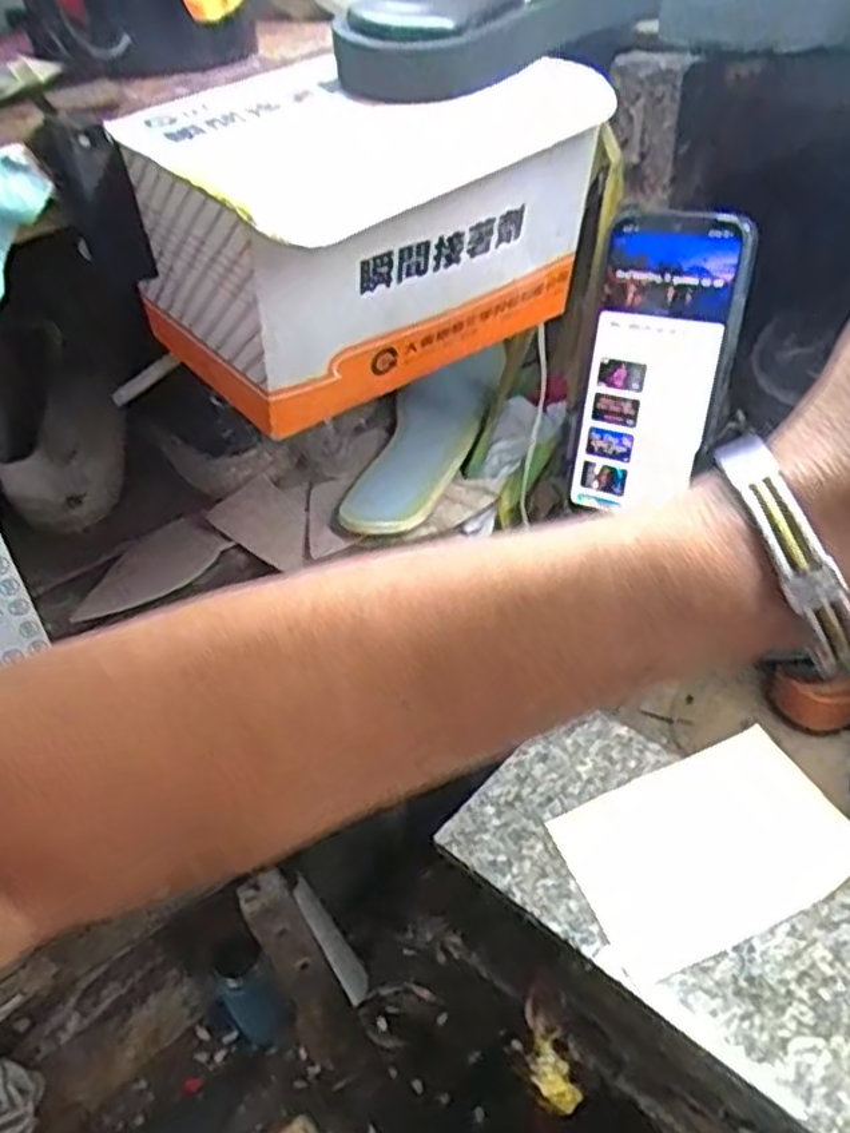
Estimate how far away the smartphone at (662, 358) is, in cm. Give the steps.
Opposite edges: (687, 211), (639, 503)
True size across the line of sight ≈ 16.4 cm
Size in pixels = √((687 − 639)² + (503 − 211)²) = 296 px
Focal length ≈ 880 px
Depth = focal length × true size ÷ size in pixels = 880 × 16.4 ÷ 296 = 48.8 cm
